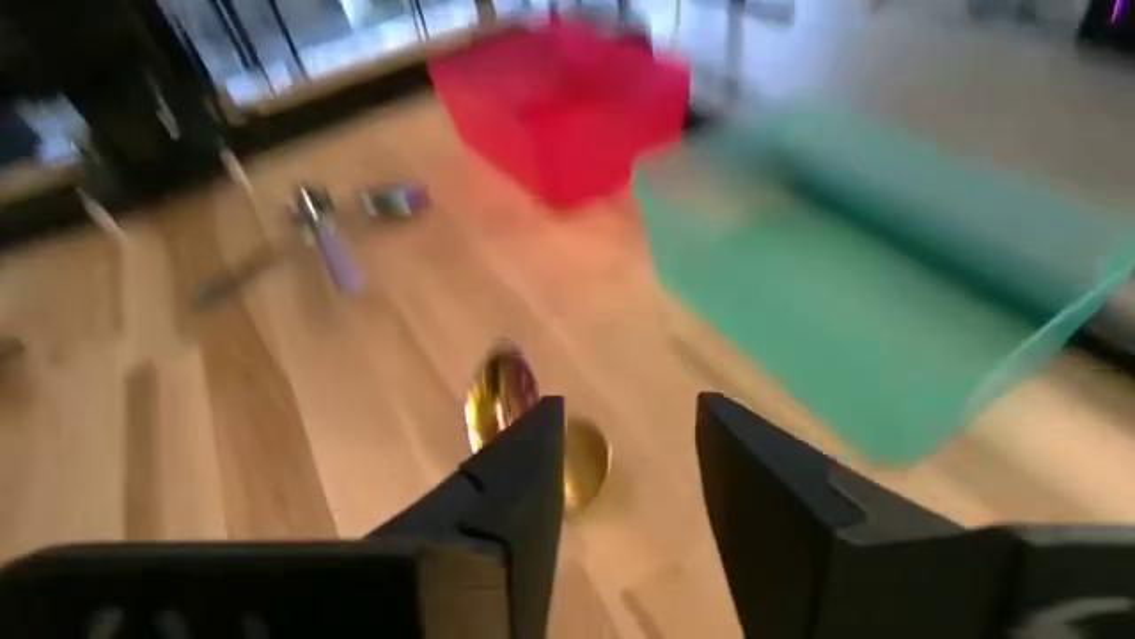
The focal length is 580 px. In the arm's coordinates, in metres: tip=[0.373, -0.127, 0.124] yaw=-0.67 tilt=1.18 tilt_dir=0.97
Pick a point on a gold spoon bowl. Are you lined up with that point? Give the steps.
Gold spoon bowl: at (506, 394)
Going straight down, the gripper lands: below the picture
Gap right in the picture ≈ -0.062 m
Gap up in the picture ≈ 0.100 m
Picture right, in the arm's axes = (cos(yaw), sin(yaw)) = (cos(-0.67), sin(-0.67)) = (0.784, -0.621)
Picture up, in the arm's axes = (-sin(yaw), cos(yaw)) = (0.621, 0.784)
Move = gap right · picture right + gap up · picture up = -0.062 · (0.784, -0.621) + 0.100 · (0.621, 0.784) = (0.013, 0.117) m
Target = tip + move = (0.373, -0.127) + (0.013, 0.117) = (0.386, -0.010) m
Distance to move = √(0.013² + 0.117²) = 0.118 m
Lined up (within 0.02 m)? 0.118 ≥ 0.02, so no
